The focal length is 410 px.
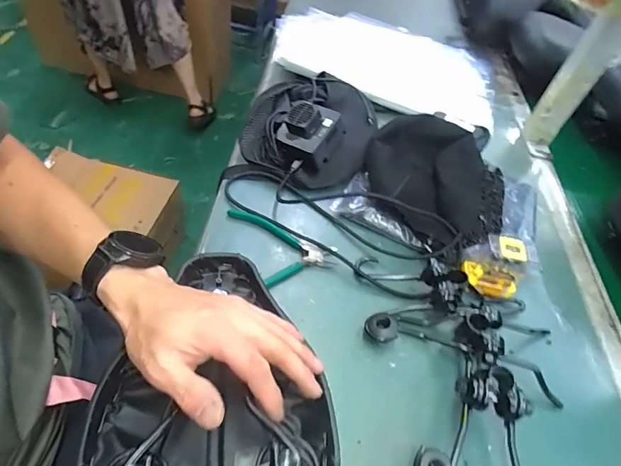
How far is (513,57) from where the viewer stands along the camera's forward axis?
858 millimetres

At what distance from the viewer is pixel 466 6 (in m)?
1.051

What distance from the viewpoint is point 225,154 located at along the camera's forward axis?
1.745m

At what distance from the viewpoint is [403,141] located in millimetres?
650

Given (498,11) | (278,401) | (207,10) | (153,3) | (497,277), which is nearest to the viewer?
(278,401)

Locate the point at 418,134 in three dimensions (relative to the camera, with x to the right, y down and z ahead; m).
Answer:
(0.170, -0.155, 0.643)

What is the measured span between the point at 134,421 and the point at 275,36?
0.751 metres

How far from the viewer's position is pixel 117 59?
1446 mm

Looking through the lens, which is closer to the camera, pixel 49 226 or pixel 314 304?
pixel 49 226

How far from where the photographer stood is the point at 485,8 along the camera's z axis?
1.019m

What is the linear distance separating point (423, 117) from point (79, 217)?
0.497 metres

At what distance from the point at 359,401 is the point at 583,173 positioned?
0.710 meters

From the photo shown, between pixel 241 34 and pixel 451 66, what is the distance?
1468 mm

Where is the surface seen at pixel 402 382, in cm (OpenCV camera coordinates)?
(9.6, 15.6, 42.8)

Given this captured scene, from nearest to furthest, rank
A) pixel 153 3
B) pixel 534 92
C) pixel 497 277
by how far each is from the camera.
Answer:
pixel 497 277, pixel 534 92, pixel 153 3

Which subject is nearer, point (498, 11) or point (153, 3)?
point (498, 11)

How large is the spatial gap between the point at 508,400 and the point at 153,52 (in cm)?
156.8

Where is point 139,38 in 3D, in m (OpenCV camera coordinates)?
(-0.613, -0.695, 1.463)

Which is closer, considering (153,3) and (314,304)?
(314,304)

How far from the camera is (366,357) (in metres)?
0.441

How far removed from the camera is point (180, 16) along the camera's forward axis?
4.691 ft

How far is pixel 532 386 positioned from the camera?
433mm

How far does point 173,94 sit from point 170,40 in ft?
0.859
